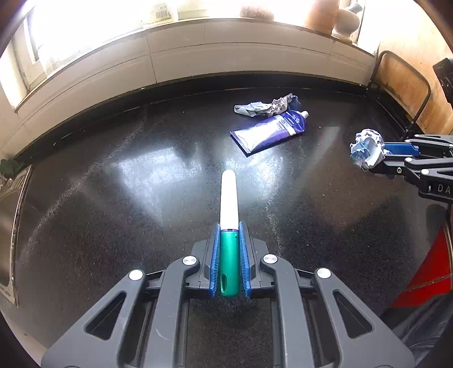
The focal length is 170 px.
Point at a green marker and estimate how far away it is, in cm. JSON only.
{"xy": [230, 280], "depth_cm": 9.7}
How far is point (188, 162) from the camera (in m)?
0.24
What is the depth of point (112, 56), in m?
0.22
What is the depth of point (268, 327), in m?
0.13
